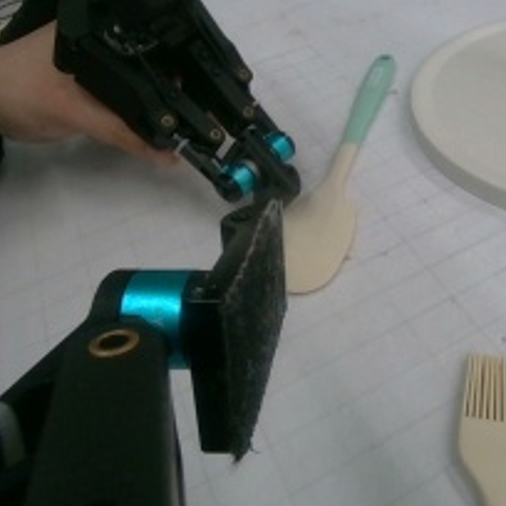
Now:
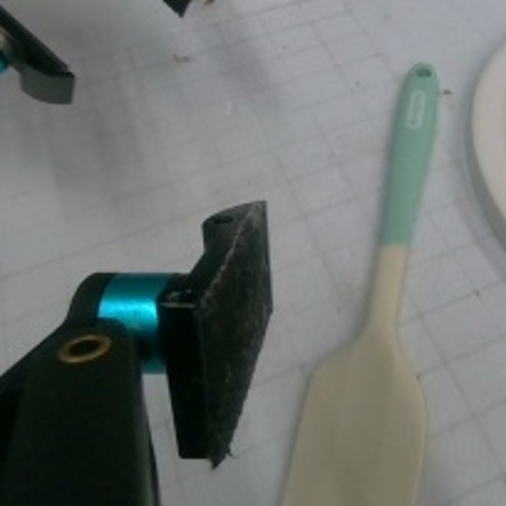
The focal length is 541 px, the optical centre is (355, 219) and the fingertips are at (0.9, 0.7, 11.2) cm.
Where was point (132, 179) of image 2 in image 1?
[170, 190]
